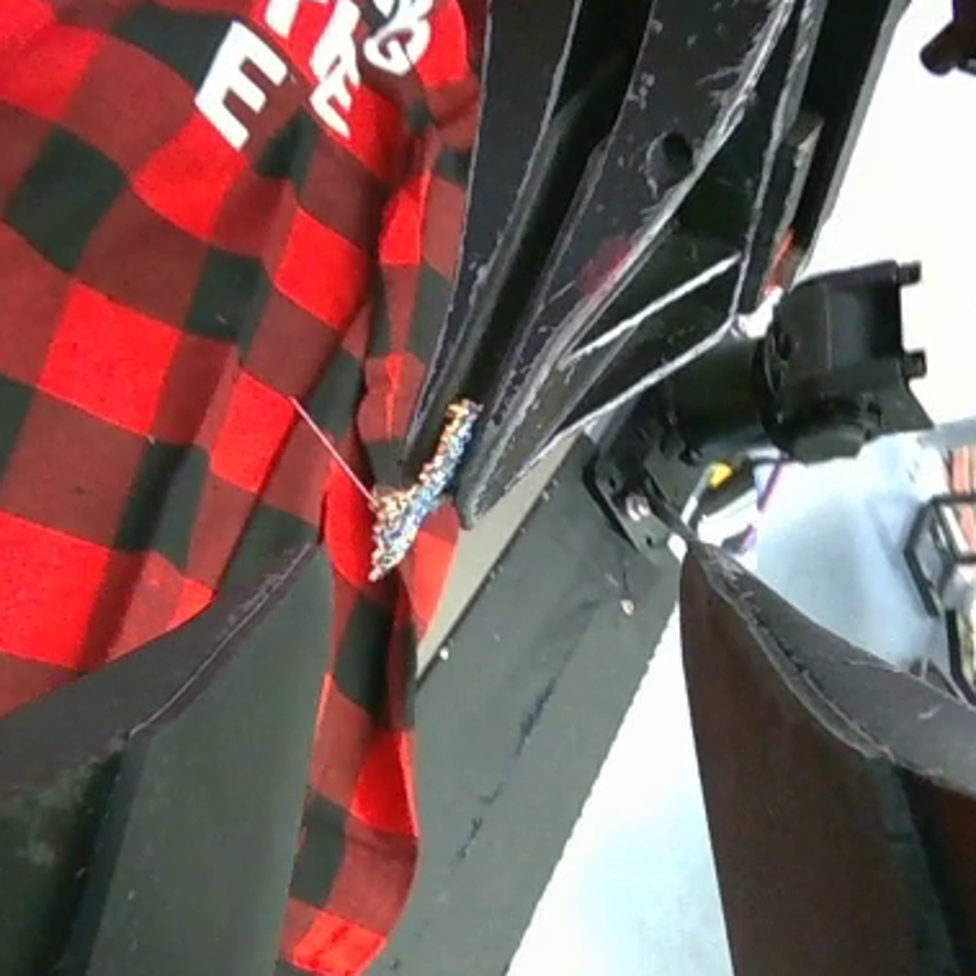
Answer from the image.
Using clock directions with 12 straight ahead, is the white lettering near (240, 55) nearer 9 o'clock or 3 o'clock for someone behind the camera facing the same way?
9 o'clock
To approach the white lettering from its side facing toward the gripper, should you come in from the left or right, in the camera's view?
Right
